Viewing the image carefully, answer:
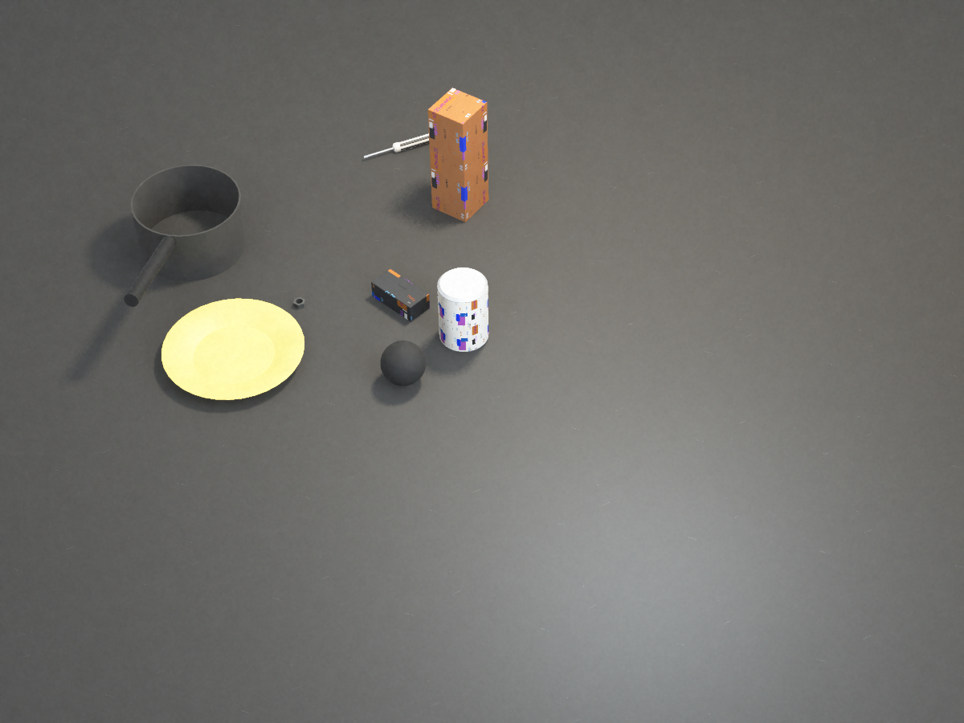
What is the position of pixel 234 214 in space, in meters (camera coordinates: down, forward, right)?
(-0.226, 2.918, -0.379)

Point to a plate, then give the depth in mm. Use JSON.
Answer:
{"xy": [232, 349], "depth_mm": 2838}

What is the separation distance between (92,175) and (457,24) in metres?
0.723

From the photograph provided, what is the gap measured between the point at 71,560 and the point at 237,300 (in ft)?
1.699

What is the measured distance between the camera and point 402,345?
9.019 ft

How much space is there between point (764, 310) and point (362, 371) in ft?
2.021

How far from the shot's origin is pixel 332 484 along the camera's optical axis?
2655 millimetres

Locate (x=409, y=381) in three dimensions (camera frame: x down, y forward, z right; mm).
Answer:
(28, 2752, -105)

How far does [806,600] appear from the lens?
98.46 inches

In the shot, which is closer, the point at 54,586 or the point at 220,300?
the point at 54,586

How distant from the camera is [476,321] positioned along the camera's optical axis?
9.153 ft

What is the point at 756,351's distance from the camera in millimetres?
2824

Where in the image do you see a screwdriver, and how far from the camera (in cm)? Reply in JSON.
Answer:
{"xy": [406, 144], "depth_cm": 315.3}

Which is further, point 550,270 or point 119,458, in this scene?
point 550,270

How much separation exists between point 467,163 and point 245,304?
408mm

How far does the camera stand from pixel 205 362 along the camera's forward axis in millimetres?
2819

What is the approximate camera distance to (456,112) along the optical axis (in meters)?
2.913

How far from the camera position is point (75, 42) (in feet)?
11.120

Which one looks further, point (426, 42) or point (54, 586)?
point (426, 42)
